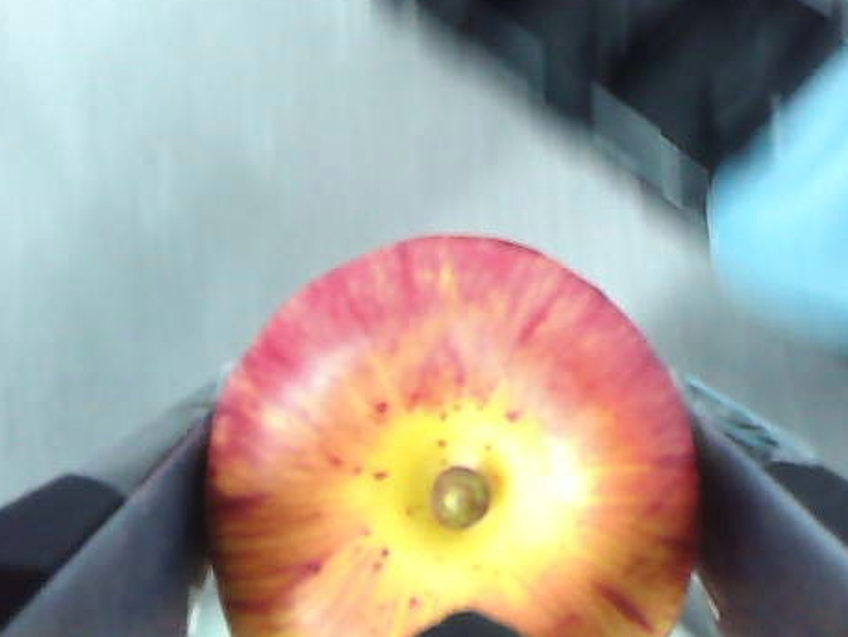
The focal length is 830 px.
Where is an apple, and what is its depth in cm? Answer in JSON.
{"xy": [452, 434], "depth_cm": 10.3}
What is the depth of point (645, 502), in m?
0.105
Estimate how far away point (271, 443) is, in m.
0.103
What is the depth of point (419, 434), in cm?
10.3
